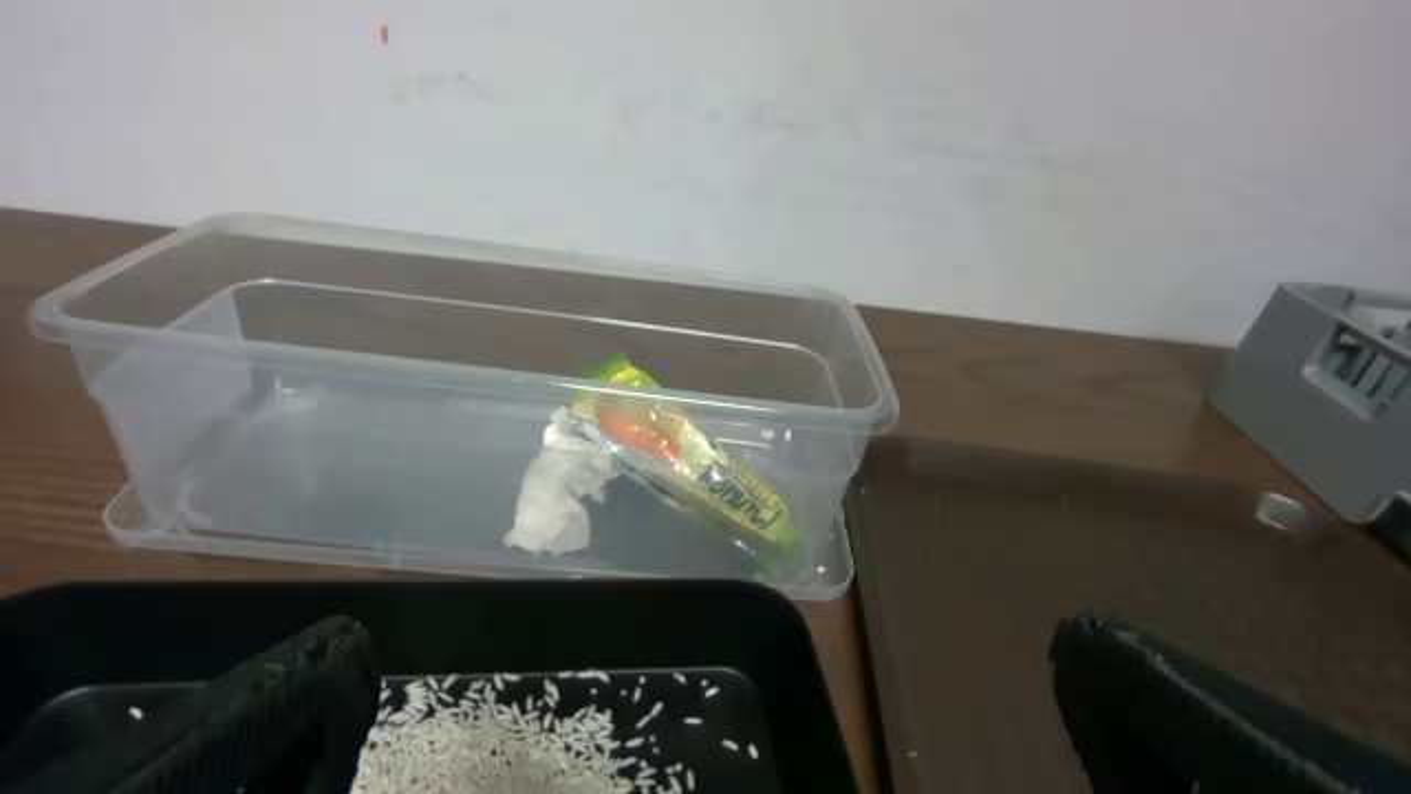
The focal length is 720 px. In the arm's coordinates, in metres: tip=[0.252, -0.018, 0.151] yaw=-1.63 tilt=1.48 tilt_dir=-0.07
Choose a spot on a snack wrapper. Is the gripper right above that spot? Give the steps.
Snack wrapper: at (695, 464)
Where the gripper would land: below the image
Error right in the image ≈ 0.008 m
Error up in the image ≈ 0.163 m
Image right, in the arm's axes = (cos(yaw), sin(yaw)) = (cos(-1.63), sin(-1.63)) = (-0.059, -0.998)
Image up, in the arm's axes = (-sin(yaw), cos(yaw)) = (0.998, -0.059)
Move = error right · image right + error up · image up = 0.008 · (-0.059, -0.998) + 0.163 · (0.998, -0.059) = (0.162, -0.018) m
Target = tip + move = (0.252, -0.018) + (0.162, -0.018) = (0.414, -0.036) m
Length of the move = √(0.162² + (-0.018)²) = 0.163 m
Lined up (within 0.02 m)? 0.163 ≥ 0.02, so no
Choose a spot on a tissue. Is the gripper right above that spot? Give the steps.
Tissue: at (563, 497)
Where the gripper would land: below the image
Error right in the image ≈ -0.042 m
Error up in the image ≈ 0.164 m
Image right, in the arm's axes = (cos(yaw), sin(yaw)) = (cos(-1.63), sin(-1.63)) = (-0.059, -0.998)
Image up, in the arm's axes = (-sin(yaw), cos(yaw)) = (0.998, -0.059)
Move = error right · image right + error up · image up = -0.042 · (-0.059, -0.998) + 0.164 · (0.998, -0.059) = (0.166, 0.032) m
Target = tip + move = (0.252, -0.018) + (0.166, 0.032) = (0.418, 0.014) m
Length of the move = √(0.166² + 0.032²) = 0.169 m
Lined up (within 0.02 m)? 0.169 ≥ 0.02, so no
